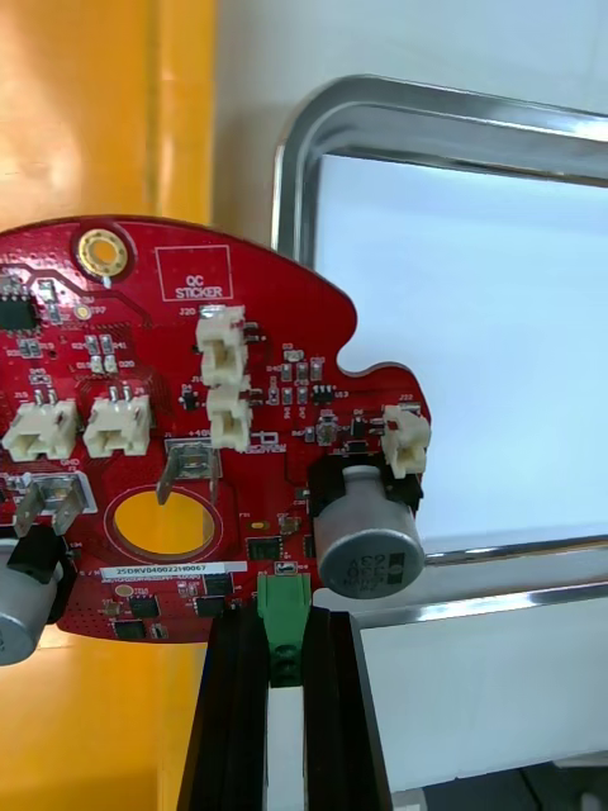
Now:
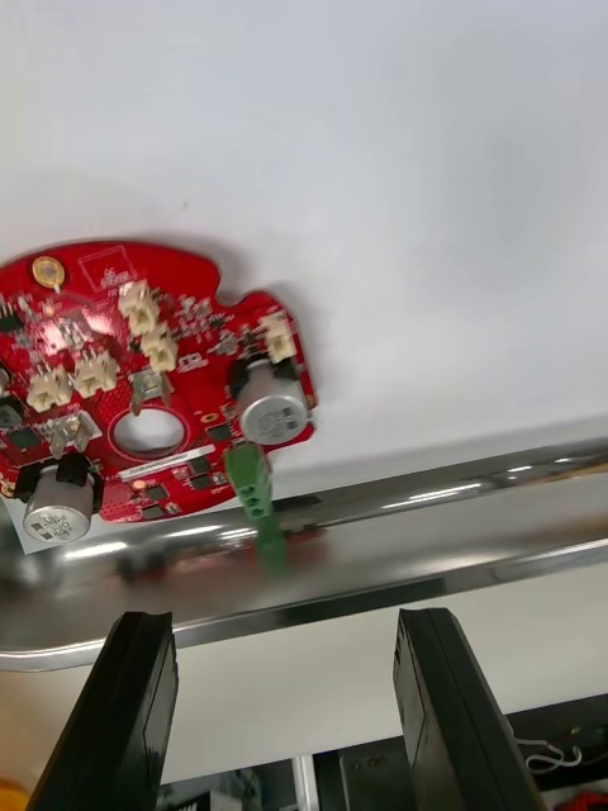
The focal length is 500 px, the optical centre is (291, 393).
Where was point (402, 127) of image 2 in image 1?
[518, 383]
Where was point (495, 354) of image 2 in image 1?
[539, 482]
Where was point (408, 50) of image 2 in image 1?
[525, 359]
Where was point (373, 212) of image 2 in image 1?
[503, 413]
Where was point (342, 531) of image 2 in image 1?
[465, 569]
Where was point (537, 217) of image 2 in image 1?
[561, 424]
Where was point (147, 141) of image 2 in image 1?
[433, 374]
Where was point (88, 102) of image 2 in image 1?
[418, 358]
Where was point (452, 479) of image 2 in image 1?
[514, 549]
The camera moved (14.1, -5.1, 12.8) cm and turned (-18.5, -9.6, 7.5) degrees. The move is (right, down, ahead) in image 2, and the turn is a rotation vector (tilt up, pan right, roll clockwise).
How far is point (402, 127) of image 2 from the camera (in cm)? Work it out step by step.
Same point in image 1: (518, 383)
Lens distortion: small
Corrected for the turn = (518, 383) rotated by (18.5, 9.6, -7.5) degrees = (636, 162)
Parallax in x = 636 − 402 = 234 px
Pixels from centre = 636 − 291 = 345 px
Depth = (focal length × move right − pixels from centre × move ahead) ÷ parallax = (500 × 14.1 − 345 × 12.8) ÷ 234 = (7050 − 4416) ÷ 234 = 2634 ÷ 234 = 11.3 cm
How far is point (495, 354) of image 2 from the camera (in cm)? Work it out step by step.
Same point in image 1: (539, 482)
Lens distortion: small
Corrected for the turn = (539, 482) rotated by (18.5, 9.6, -7.5) degrees = (656, 277)
Parallax in x = 656 − 495 = 161 px
Pixels from centre = 656 − 291 = 365 px
Depth = (focal length × move right − pixels from centre × move ahead) ÷ parallax = (500 × 14.1 − 365 × 12.8) ÷ 161 = (7050 − 4672) ÷ 161 = 2378 ÷ 161 = 14.8 cm
